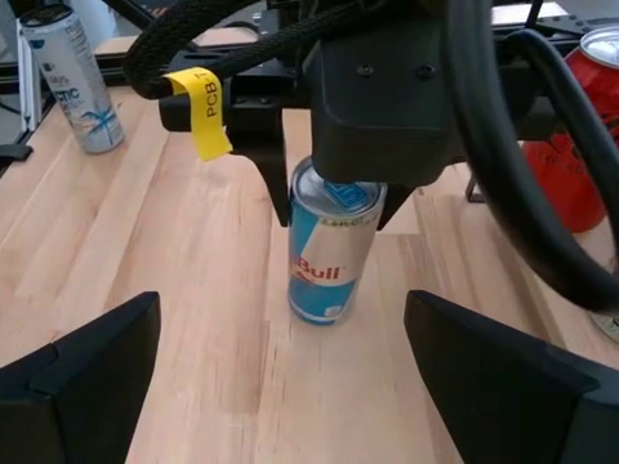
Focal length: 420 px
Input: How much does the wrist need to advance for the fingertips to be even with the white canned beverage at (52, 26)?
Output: 358 mm
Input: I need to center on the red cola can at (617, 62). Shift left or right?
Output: Right
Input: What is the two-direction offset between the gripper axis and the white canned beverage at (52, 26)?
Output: 204 mm left, 103 mm up
